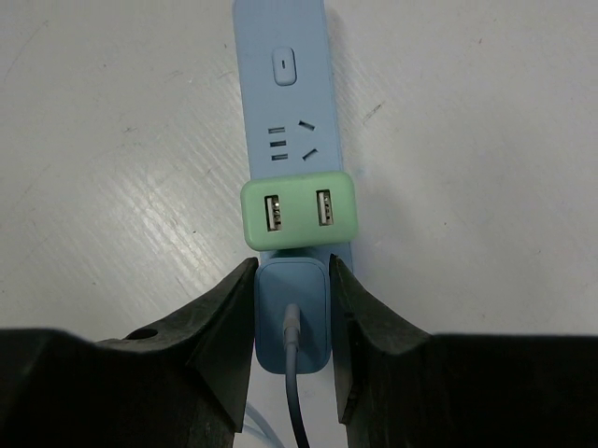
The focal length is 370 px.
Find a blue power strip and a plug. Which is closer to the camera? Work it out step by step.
Blue power strip: at (281, 35), depth ≈ 16.6 cm
Plug: at (304, 210), depth ≈ 12.4 cm
Compare the depths: 12.4 < 16.6
Answer: plug
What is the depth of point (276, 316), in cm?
13.1
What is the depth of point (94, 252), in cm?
20.0
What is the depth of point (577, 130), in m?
0.191
